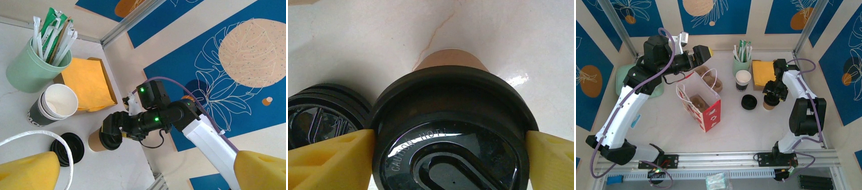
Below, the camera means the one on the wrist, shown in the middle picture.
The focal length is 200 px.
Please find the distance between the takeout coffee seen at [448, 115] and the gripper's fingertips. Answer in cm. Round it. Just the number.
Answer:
3
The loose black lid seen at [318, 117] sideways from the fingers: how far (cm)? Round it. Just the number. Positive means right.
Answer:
-11
